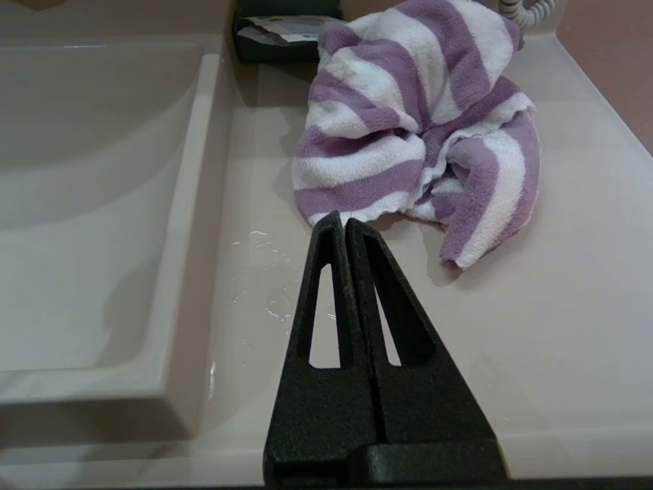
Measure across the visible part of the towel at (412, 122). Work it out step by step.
True size ≈ 16.5 cm
Opposite edges: (309, 100), (539, 150)
Size in the image = √((539 − 309)² + (150 − 100)²) = 235 px
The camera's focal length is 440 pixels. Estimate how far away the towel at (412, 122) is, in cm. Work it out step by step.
Distance from the camera = focal length × true size / size in the image = 440 × 16.5 / 235 = 30.9 cm
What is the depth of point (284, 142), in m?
0.371
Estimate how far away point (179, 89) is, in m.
0.391
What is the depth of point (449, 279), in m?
0.291
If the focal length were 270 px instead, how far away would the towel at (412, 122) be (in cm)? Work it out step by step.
Distance from the camera = focal length × true size / size in the image = 270 × 16.5 / 235 = 19.0 cm
